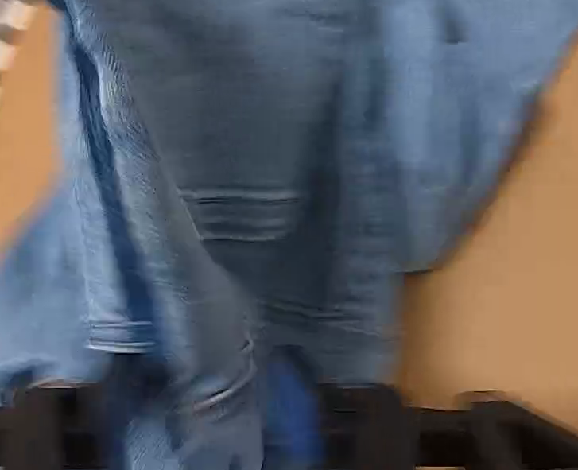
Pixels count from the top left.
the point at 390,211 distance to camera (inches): 8.7
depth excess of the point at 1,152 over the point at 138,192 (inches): 11.6
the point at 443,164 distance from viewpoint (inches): 8.6
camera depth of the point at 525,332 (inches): 8.1
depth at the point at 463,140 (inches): 8.7
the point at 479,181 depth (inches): 8.7
